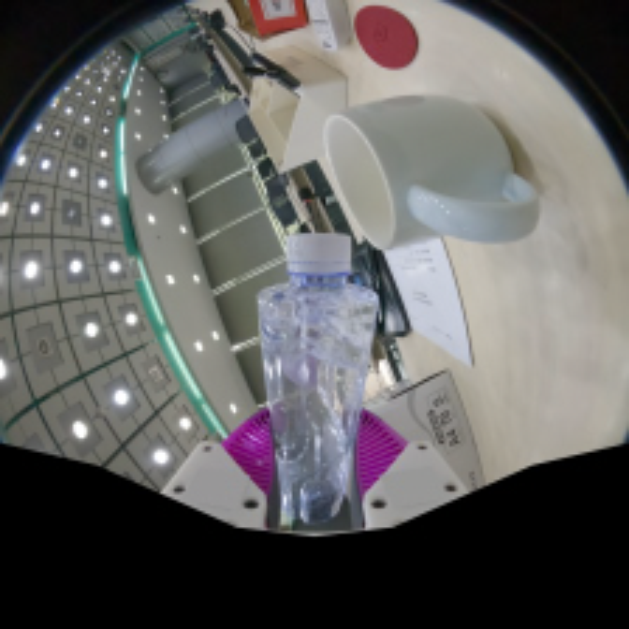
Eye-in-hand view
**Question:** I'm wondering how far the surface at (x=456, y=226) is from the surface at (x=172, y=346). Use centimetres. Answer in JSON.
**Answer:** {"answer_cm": 379.6}

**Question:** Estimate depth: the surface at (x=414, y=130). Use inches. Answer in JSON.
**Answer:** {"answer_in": 3.0}

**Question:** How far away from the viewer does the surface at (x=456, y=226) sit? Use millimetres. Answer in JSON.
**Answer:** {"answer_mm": 75}

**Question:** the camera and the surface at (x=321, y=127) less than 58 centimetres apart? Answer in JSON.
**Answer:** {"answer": true}

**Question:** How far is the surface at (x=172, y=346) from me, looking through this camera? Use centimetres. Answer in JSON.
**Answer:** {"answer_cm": 315.0}

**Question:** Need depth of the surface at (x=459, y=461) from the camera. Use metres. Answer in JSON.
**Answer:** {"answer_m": 0.282}

